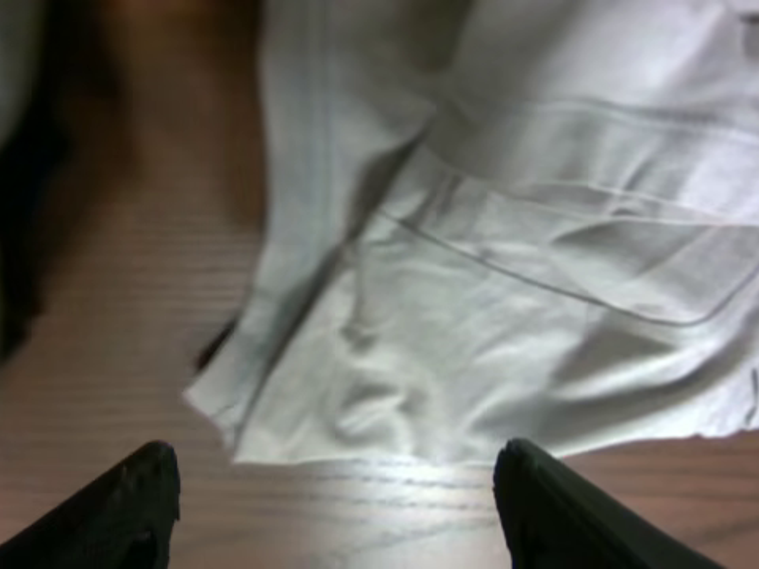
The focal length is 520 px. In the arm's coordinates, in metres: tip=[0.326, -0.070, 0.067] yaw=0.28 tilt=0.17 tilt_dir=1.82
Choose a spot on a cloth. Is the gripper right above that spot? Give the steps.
Cloth: pixel (547, 277)
Where the gripper would land: (334, 320)
Error right in the picture ≈ 0.069 m
Error up in the picture ≈ 0.016 m
Picture right, in the arm's axes = (cos(yaw), sin(yaw)) = (cos(0.28), sin(0.28)) = (0.961, 0.276)
Picture up, in the arm's axes = (-sin(yaw), cos(yaw)) = (-0.276, 0.961)
Move = error right · picture right + error up · picture up = 0.069 · (0.961, 0.276) + 0.016 · (-0.276, 0.961) = (0.062, 0.034) m
Goal = tip + move = (0.326, -0.070) + (0.062, 0.034) = (0.388, -0.036) m
Distance to move = √(0.062² + 0.034²) = 0.071 m
Lined up (within 0.02 m)? 0.071 ≥ 0.02, so no
